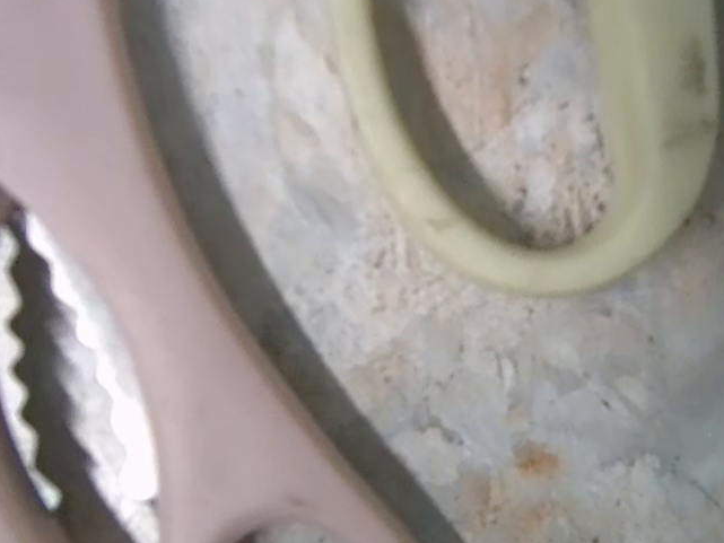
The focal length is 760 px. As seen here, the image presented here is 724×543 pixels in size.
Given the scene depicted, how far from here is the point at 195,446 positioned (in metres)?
0.081

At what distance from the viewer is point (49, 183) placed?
3.09 inches

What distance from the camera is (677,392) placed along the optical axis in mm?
87

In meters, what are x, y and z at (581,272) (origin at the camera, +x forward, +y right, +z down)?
(0.079, 0.024, 0.000)

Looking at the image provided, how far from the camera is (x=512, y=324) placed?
3.39 inches

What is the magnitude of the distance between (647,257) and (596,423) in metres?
0.021

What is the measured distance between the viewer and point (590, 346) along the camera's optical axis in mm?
87

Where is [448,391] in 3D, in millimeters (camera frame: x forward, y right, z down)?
(87, 11, 13)

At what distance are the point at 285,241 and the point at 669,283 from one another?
44mm

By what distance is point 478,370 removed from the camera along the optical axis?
0.087 m

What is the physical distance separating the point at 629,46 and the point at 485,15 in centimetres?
1.6

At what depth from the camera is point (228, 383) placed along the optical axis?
0.080m

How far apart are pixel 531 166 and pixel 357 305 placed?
0.024m

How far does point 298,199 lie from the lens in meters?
0.085

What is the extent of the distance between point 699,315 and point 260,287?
0.051m

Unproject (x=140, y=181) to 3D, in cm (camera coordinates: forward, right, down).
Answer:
(7.8, -2.0, -0.8)

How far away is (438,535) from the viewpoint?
0.290 feet
